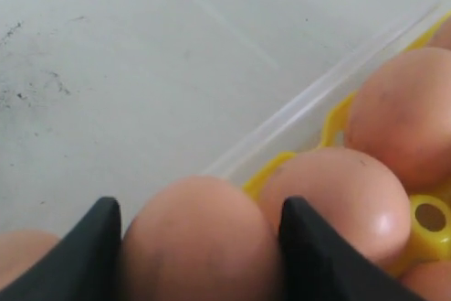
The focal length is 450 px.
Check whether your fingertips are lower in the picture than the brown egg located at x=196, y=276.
No.
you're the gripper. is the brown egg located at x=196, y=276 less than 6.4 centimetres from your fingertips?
Yes.
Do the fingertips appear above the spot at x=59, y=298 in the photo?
Yes.
